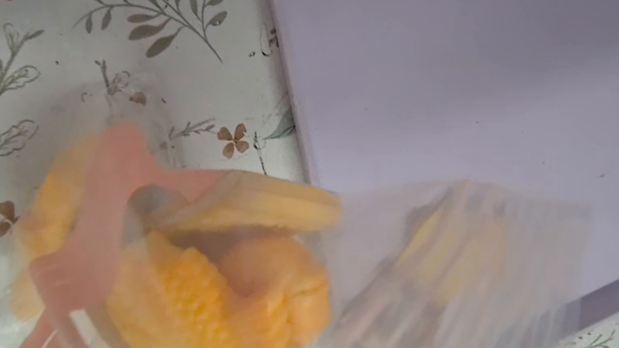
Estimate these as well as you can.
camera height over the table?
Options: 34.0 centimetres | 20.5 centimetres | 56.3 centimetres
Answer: 20.5 centimetres
